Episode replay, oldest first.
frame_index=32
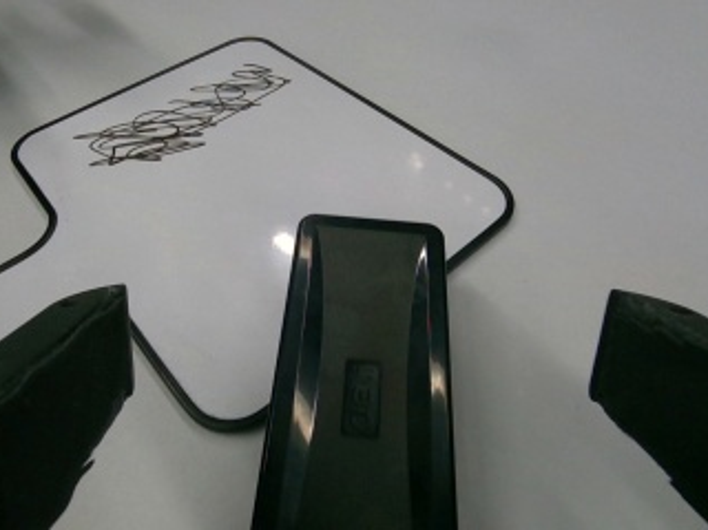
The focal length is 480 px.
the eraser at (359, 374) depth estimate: 13.3 cm
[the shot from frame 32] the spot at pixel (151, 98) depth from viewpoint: 25.9 cm
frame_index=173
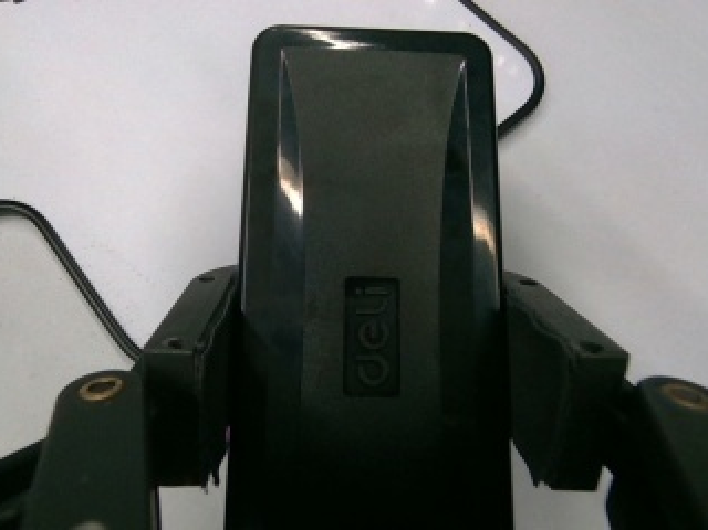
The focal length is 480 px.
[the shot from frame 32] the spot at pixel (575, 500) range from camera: 14.4 cm
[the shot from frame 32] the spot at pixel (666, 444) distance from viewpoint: 8.0 cm
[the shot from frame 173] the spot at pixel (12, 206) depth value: 13.8 cm
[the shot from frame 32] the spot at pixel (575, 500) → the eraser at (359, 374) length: 7.3 cm
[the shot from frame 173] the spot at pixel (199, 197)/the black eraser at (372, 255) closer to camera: the black eraser at (372, 255)
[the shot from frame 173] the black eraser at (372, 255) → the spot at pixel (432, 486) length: 3.7 cm
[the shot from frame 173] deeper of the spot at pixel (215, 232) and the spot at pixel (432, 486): the spot at pixel (215, 232)
